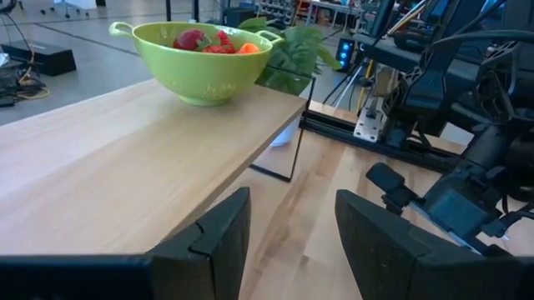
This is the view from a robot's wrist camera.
Q1. Would you need to slide right to line up with the basket near 204,57? (yes/no)
A1. no

Q2. camera image wise should i go up or down to be aiming at the basket near 204,57
Tell me briefly.
A2. It has to go up to point at the basket near 204,57.

